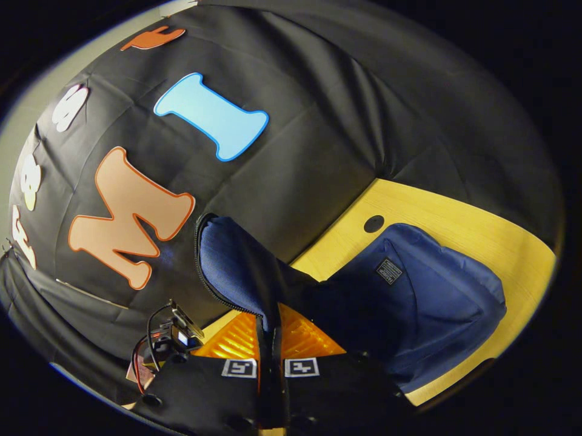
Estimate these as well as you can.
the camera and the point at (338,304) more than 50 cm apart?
no
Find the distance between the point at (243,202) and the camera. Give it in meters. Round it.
about 0.48 m
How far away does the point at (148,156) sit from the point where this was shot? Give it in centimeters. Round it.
about 36 cm
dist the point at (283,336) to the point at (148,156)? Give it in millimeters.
about 506 mm
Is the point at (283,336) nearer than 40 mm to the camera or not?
no
